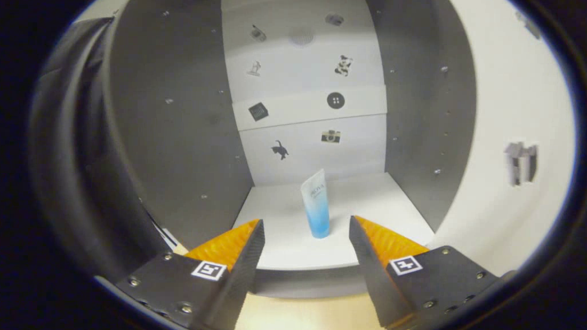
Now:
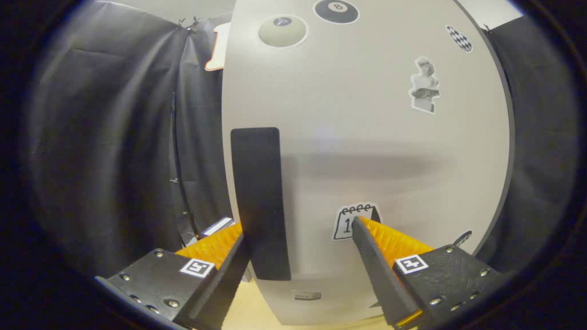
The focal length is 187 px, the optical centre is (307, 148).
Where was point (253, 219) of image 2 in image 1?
moved
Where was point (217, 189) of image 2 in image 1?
hidden
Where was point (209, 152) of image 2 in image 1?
hidden
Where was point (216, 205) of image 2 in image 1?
hidden
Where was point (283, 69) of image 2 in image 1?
out of view
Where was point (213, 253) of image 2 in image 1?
on the gripper
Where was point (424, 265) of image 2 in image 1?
on the gripper
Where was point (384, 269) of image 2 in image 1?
on the gripper
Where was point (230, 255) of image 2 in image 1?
on the gripper
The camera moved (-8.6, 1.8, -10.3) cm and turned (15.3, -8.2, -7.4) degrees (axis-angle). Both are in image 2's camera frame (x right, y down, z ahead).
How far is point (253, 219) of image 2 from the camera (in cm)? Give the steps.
Same point in image 1: it moved, so can't triangulate
Depth ≈ 12.2 cm
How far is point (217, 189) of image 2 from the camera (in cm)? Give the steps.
Same point in image 1: hidden, so can't triangulate
Depth ≈ 71.4 cm
